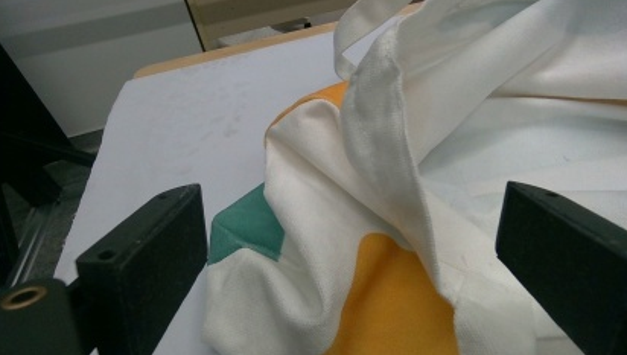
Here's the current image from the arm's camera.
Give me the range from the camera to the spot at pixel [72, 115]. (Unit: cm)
130.8 cm.
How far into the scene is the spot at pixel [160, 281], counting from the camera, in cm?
7.5 cm.
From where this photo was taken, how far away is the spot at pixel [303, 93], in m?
0.330 m.
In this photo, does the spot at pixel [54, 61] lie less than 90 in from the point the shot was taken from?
Yes.
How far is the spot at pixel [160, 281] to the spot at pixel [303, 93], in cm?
27.8 cm.
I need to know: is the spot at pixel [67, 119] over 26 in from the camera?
Yes.
